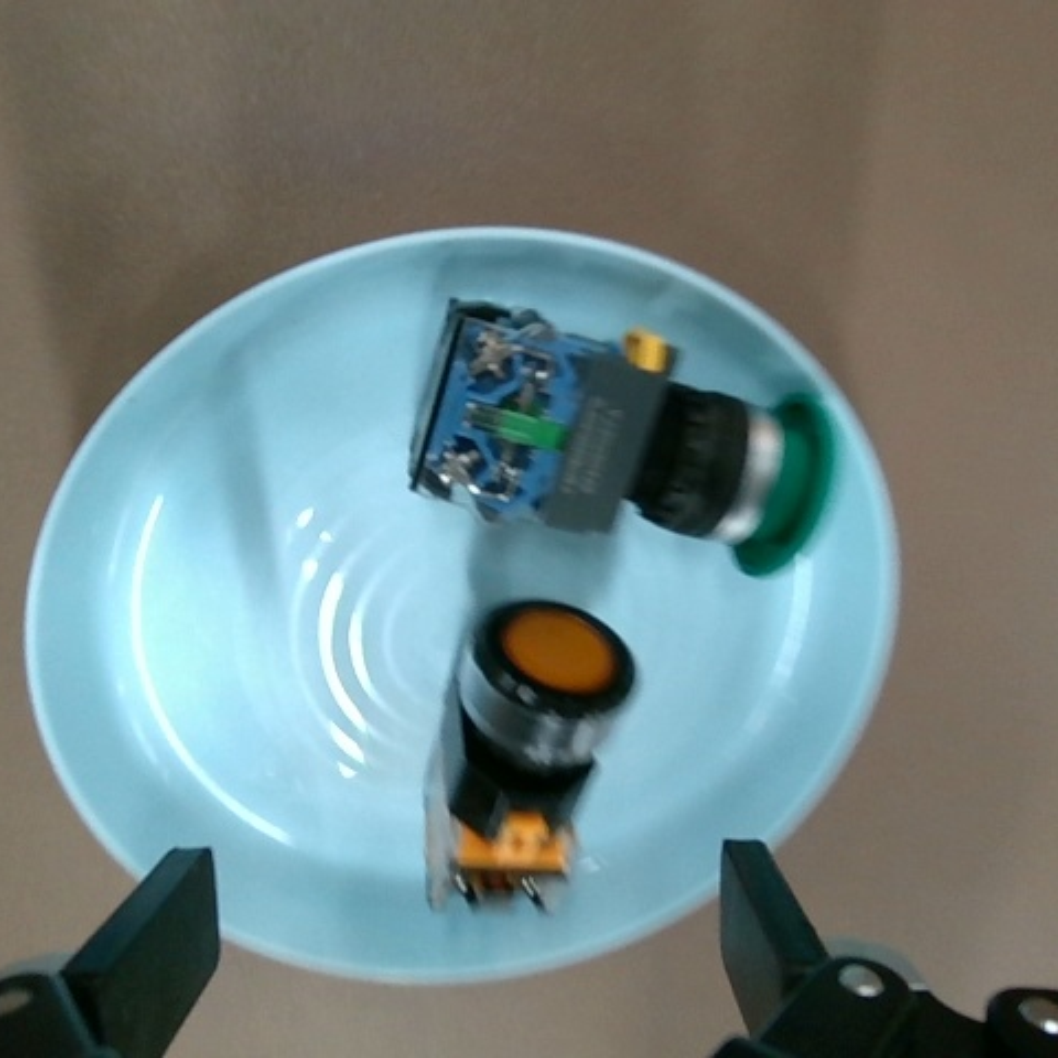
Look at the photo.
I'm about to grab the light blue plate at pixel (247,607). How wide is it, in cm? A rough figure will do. 18 cm
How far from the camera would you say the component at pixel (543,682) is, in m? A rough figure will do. 0.17 m
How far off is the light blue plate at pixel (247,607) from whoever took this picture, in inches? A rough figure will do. 7 in
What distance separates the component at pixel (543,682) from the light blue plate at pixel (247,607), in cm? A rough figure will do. 7 cm
